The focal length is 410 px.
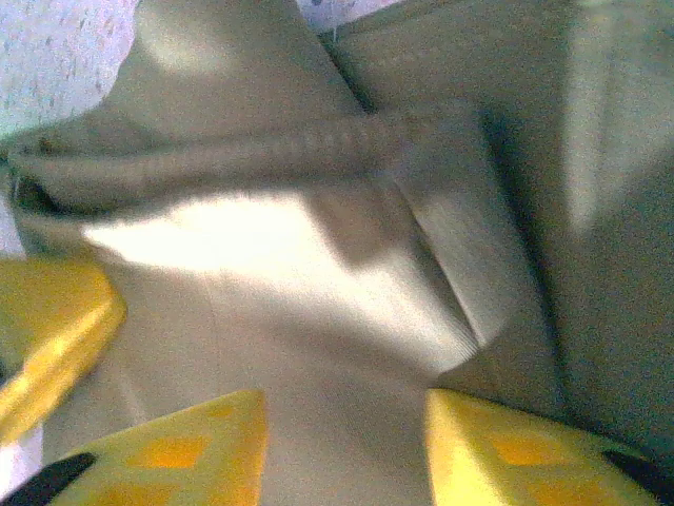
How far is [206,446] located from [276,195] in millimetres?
60

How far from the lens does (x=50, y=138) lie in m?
0.17

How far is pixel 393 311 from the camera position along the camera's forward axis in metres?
0.10

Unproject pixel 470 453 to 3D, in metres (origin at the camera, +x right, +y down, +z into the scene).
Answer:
(0.021, 0.031, 0.064)

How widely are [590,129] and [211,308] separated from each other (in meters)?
0.12

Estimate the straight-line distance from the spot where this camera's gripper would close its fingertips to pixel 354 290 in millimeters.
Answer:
28

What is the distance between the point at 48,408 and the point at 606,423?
0.584ft

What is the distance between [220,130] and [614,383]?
11.6 cm

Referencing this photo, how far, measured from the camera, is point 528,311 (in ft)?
0.28

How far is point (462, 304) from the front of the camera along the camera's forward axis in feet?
0.29

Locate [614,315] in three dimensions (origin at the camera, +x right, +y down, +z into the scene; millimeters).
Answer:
(52, 11, 77)

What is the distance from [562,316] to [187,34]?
0.397ft

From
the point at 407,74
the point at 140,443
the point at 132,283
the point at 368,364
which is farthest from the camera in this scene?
the point at 132,283

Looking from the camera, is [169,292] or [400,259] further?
[169,292]

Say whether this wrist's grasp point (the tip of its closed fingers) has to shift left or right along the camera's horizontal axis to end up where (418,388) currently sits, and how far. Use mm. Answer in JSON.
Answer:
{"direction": "right", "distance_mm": 19}

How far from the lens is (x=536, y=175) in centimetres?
8.0

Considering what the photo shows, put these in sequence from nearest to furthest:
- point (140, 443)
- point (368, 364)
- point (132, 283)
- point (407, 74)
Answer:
point (140, 443)
point (407, 74)
point (368, 364)
point (132, 283)

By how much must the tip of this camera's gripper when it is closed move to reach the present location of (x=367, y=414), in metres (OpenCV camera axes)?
(0.007, 0.009, 0.022)

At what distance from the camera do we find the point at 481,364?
8.9 centimetres

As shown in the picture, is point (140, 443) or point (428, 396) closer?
point (140, 443)

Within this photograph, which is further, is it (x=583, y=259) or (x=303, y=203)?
(x=303, y=203)

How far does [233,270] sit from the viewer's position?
0.12 metres

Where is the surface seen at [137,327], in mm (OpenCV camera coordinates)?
(-68, 24, 140)

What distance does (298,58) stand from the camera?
0.337 feet

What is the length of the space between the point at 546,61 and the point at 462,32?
1.8 cm

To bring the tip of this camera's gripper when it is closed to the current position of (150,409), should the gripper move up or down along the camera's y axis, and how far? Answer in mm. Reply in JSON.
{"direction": "down", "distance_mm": 21}

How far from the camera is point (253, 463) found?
0.278ft
